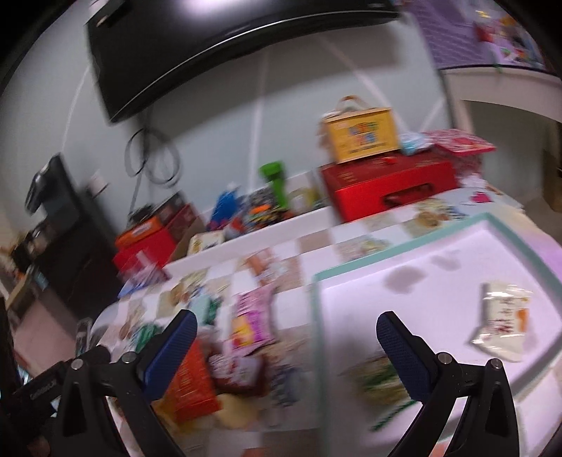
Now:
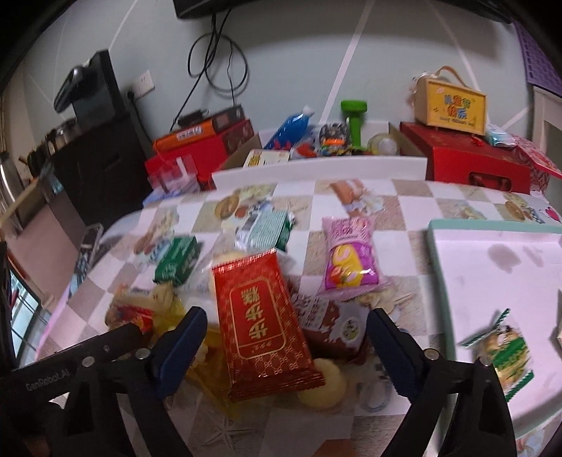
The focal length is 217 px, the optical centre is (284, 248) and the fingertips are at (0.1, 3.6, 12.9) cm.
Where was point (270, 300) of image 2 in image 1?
[192, 362]
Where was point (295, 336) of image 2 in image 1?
[203, 382]
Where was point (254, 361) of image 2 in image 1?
[185, 397]
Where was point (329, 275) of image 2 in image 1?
[233, 339]
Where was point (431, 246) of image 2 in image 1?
[317, 297]
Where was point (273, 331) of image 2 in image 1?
[193, 380]
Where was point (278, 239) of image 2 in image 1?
[205, 318]
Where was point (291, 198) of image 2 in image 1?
[217, 280]
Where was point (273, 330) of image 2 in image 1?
[193, 380]
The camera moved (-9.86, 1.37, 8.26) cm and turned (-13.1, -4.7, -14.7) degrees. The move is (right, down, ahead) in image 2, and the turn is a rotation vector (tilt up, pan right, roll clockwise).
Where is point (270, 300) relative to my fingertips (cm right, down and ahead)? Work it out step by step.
Same point in image 1: (192, 362)
Lens distortion: too large to triangulate
Estimated depth ≈ 14.8 cm
Right of the camera = (x - centre x) · depth / focal length = (270 - 284) · 14.8 / 217 = -1.0 cm
Down from the camera = (y - centre y) · depth / focal length = (300 - 248) · 14.8 / 217 = 3.5 cm
From the fingertips = (right, down, depth) - fingertips = (-1.0, 3.5, 14.8) - (0.1, 3.6, 12.9) = (-1.1, -0.1, 1.9) cm
If I closed now, would that point be between the fingertips? no
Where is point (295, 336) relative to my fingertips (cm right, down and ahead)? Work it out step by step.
Same point in image 1: (203, 382)
Lens distortion: too large to triangulate
Estimated depth ≈ 12.5 cm
Right of the camera ≈ 0.7 cm
Down from the camera ≈ 5.4 cm
From the fingertips = (right, down, depth) - fingertips = (0.7, 5.4, 12.5) - (0.1, 3.6, 12.9) = (0.6, 1.8, -0.4) cm
If I closed now, would that point be between the fingertips? maybe
